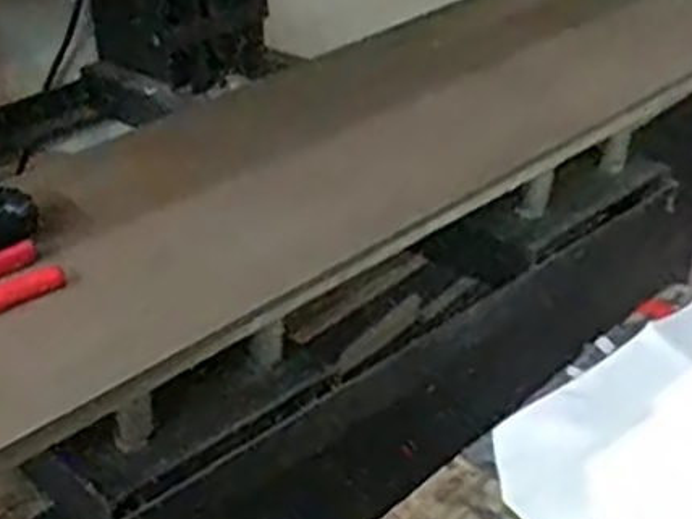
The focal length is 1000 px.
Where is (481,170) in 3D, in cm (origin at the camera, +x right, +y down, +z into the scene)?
(9.1, -6.2, 74.0)

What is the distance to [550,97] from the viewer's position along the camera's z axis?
812 millimetres

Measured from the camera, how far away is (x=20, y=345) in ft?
1.794

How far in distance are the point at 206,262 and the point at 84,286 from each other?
0.256 ft

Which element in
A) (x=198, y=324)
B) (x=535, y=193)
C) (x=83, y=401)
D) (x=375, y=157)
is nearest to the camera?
(x=83, y=401)

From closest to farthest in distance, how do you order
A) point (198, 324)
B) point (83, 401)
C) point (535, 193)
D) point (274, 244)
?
point (83, 401), point (198, 324), point (274, 244), point (535, 193)

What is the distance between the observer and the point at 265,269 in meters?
0.628

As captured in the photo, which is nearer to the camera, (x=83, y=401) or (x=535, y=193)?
(x=83, y=401)

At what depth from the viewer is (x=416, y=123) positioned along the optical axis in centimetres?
77.6

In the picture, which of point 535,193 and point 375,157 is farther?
point 535,193

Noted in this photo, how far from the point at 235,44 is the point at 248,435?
692 millimetres

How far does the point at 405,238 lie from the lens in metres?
0.699

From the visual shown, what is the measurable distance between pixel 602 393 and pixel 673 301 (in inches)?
5.67

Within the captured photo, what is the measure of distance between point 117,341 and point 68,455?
0.283ft

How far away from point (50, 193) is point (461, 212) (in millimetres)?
307

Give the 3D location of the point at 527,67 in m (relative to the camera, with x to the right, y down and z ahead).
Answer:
(0.140, -0.153, 0.856)

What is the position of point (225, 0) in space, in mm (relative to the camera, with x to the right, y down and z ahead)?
(-140, -298, 1170)

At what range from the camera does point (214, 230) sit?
67.0 centimetres

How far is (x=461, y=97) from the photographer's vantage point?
2.696ft

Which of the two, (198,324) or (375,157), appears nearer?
(198,324)

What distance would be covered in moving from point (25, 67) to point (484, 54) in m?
0.523

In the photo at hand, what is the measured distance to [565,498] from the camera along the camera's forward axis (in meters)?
0.706

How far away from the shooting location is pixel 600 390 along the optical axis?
0.798 metres
